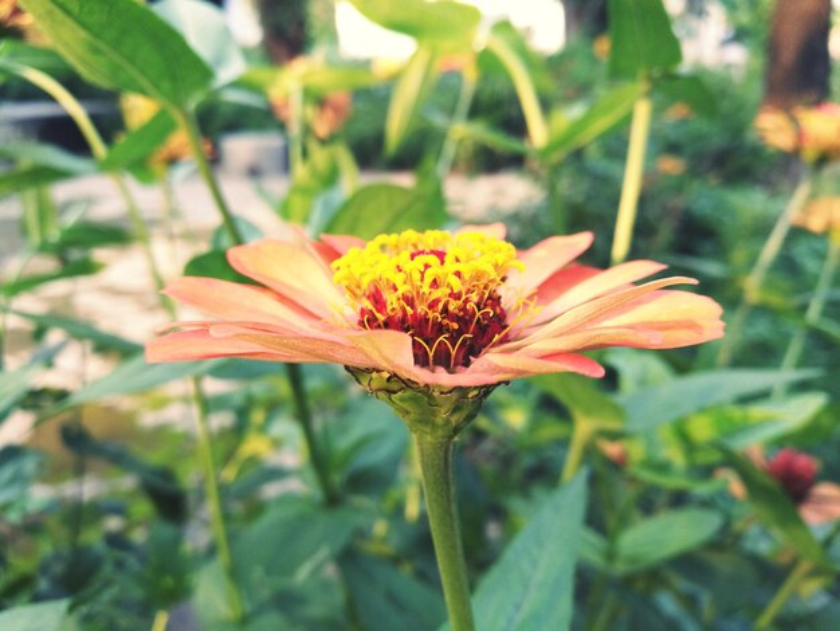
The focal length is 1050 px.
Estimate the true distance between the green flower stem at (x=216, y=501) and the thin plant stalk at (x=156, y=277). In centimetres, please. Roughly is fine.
5

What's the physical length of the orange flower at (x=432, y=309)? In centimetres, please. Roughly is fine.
7

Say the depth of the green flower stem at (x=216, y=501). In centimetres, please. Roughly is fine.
19

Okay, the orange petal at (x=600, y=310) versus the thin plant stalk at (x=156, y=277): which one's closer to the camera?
orange petal

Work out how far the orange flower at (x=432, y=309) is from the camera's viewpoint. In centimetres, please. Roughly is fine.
14

